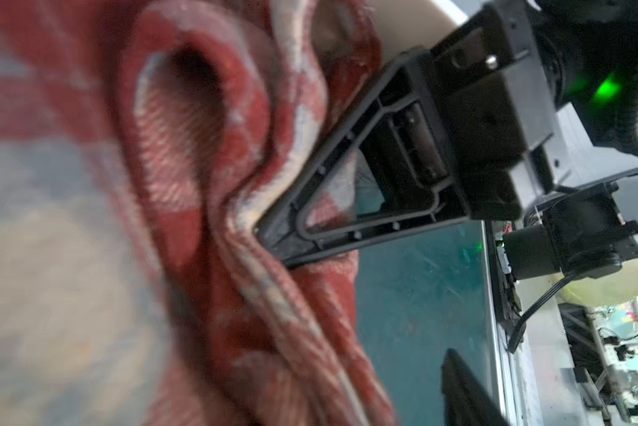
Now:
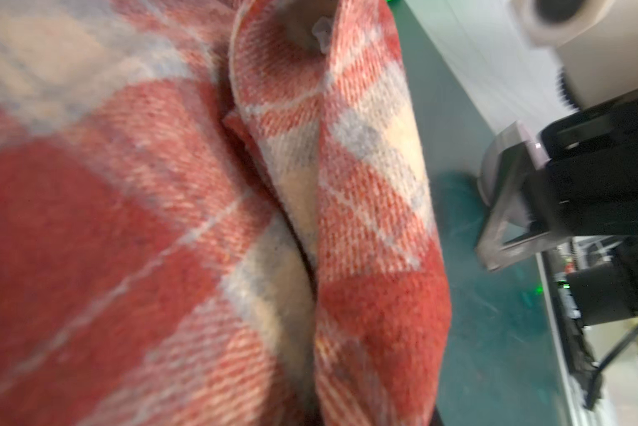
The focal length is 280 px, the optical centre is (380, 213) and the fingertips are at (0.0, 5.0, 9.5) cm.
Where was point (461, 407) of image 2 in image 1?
[390, 354]
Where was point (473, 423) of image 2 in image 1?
[402, 369]
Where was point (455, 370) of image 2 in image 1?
[388, 321]
